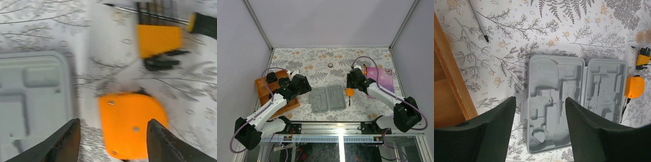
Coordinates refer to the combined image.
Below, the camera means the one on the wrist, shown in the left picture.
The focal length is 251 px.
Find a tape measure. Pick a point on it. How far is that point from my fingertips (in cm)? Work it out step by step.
Where the fingertips would meet: at (112, 125), depth ≈ 14.9 cm
Tape measure: at (131, 125), depth ≈ 21.3 cm
Forward = object depth − fingertip depth = 21.3 − 14.9 = 6.4 cm
Right of the fingertips ≈ 1.6 cm
Down from the fingertips ≈ 0.8 cm
Straight-line distance = √(forward² + right² + down²) = √(6.4² + 1.6² + 0.8²) = 6.6 cm
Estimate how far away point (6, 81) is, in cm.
23.7
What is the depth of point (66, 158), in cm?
11.1
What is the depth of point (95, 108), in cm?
23.7
